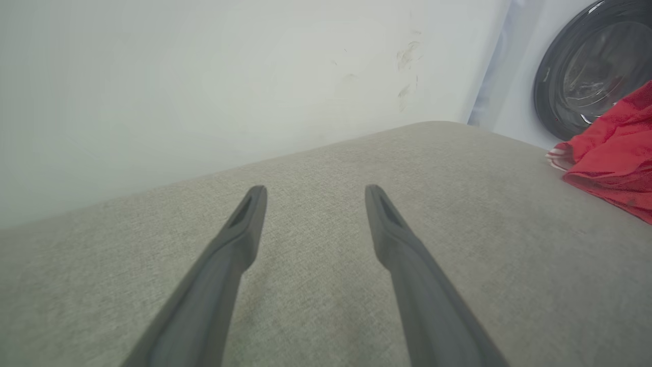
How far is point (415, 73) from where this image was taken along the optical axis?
68.2cm

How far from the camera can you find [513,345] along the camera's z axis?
5.17 inches

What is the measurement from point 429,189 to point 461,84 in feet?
2.48

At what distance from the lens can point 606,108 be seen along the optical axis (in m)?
0.88

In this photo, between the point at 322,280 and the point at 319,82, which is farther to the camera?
the point at 319,82

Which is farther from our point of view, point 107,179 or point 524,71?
point 524,71

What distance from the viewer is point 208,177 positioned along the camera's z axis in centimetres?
28.7

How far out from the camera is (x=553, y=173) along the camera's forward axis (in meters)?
0.33

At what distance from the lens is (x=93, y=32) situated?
0.942ft

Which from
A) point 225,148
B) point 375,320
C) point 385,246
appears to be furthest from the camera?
point 225,148

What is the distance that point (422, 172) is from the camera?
29.9 centimetres

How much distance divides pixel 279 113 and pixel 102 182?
0.30m

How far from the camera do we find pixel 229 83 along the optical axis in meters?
0.41

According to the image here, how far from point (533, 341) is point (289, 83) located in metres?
0.47

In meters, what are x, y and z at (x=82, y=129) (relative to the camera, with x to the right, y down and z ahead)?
(-0.315, -0.059, 0.318)

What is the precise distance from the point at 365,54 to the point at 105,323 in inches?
23.08

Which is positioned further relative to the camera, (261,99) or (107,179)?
(261,99)

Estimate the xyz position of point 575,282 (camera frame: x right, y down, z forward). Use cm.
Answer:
(18.0, 7.7, 17.1)

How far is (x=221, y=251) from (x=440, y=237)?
0.18 m

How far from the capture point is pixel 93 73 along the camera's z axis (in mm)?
303

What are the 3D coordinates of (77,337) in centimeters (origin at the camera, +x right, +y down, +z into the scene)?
(-12.8, 8.5, 12.2)

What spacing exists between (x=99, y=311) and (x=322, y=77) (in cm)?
48.0

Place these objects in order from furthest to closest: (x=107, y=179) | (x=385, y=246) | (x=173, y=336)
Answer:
(x=107, y=179) > (x=385, y=246) > (x=173, y=336)
